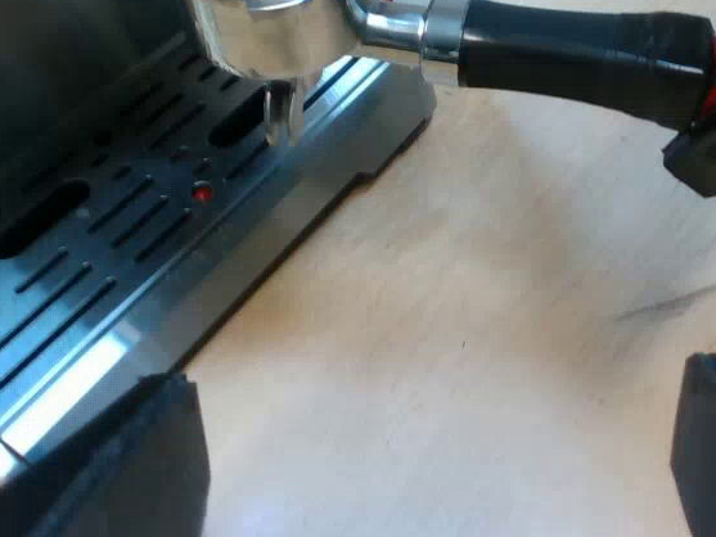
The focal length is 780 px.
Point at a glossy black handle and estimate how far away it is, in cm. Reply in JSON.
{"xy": [643, 67], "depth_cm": 21.7}
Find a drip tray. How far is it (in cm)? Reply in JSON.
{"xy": [143, 219], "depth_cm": 37.8}
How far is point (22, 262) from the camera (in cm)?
36.2
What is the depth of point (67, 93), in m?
0.41
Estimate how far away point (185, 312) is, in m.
0.36
